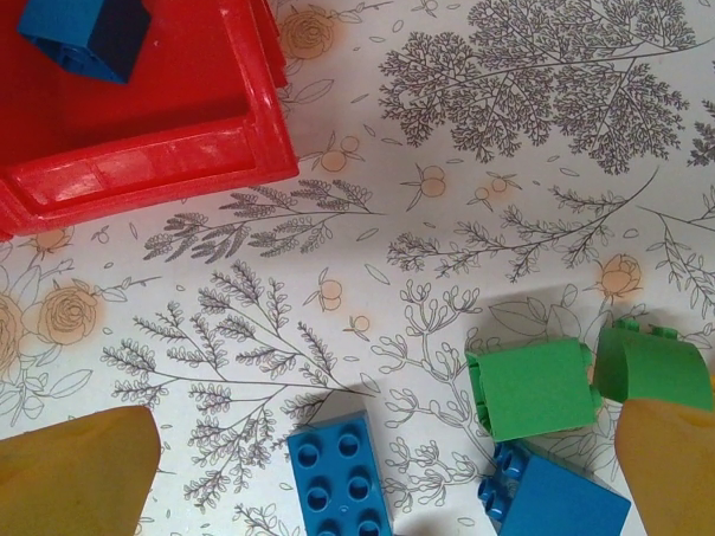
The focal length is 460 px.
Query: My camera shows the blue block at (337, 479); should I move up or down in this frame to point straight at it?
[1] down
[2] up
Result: 1
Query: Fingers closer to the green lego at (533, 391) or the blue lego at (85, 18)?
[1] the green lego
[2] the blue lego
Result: 1
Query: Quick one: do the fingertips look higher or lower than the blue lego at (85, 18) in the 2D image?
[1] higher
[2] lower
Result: 2
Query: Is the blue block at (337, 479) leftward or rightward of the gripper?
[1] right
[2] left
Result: 2
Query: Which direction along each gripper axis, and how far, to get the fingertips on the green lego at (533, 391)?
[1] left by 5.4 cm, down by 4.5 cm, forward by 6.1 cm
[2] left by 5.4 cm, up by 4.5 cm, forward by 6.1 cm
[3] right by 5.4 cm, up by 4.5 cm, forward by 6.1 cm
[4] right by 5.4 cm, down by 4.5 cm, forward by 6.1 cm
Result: 4
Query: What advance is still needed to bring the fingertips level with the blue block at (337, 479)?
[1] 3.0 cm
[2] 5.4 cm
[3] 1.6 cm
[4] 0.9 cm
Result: 2
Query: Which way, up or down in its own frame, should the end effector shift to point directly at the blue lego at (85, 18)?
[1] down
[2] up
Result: 2
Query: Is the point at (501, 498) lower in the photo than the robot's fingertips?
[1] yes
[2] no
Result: 1
